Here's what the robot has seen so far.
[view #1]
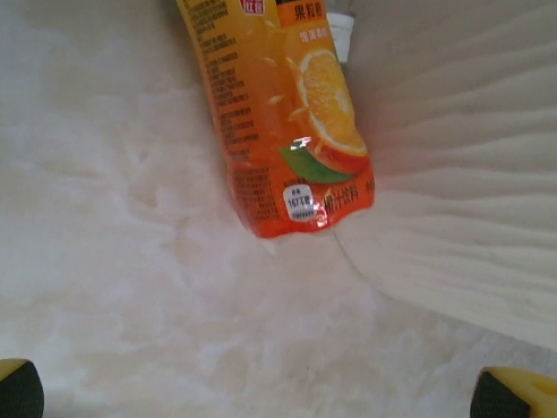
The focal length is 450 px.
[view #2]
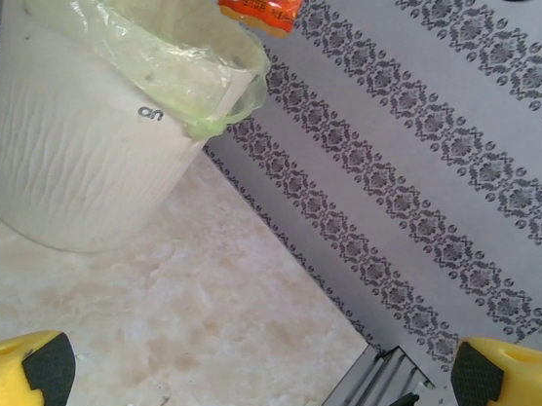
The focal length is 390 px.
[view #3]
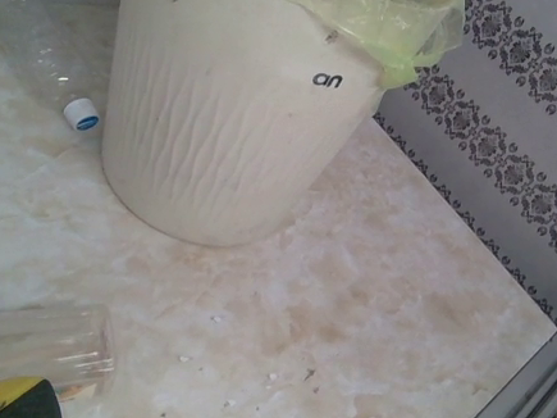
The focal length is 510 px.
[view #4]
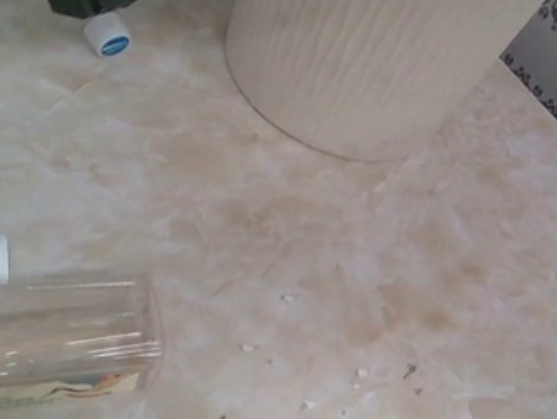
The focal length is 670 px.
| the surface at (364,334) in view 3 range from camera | 21 inches |
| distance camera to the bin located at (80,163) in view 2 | 15 inches |
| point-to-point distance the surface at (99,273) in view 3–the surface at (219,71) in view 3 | 8 inches |
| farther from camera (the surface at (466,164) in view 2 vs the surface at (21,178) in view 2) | the surface at (466,164) in view 2 |
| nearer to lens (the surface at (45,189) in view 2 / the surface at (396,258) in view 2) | the surface at (45,189) in view 2 |
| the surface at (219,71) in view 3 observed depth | 14 inches |
